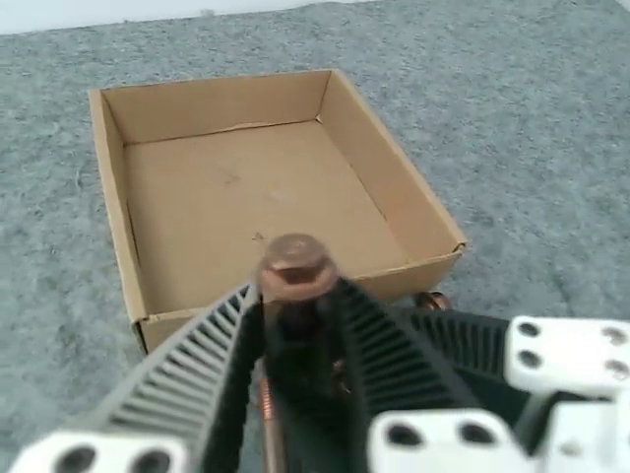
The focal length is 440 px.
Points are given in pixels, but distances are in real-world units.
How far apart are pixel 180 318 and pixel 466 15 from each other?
49.3 centimetres

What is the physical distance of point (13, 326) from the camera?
0.743 ft

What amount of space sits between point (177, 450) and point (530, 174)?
36.3 centimetres

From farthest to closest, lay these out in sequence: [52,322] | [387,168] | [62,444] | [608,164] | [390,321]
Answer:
[608,164] → [387,168] → [52,322] → [390,321] → [62,444]

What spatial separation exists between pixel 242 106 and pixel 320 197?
0.300 feet

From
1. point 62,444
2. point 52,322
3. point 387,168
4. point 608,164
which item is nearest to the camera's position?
point 62,444

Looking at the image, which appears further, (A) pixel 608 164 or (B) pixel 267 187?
(A) pixel 608 164

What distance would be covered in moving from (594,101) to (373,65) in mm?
219

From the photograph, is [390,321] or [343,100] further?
[343,100]

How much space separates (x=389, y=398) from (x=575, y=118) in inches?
16.85

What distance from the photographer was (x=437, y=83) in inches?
16.82

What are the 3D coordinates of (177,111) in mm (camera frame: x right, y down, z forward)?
(-97, -91, 314)

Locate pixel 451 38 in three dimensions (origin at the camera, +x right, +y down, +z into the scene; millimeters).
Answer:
(146, -216, 478)

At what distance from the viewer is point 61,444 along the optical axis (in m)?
0.071

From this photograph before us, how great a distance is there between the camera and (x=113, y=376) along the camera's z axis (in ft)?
0.703

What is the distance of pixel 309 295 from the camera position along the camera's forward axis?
0.112 meters

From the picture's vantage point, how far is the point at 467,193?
0.341m

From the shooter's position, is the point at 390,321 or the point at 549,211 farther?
the point at 549,211

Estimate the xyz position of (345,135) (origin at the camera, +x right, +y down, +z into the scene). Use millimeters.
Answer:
(23, -79, 334)

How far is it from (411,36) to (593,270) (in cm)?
30.1

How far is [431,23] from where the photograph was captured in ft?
1.616

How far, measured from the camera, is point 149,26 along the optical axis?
0.430 m

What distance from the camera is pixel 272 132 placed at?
1.134ft
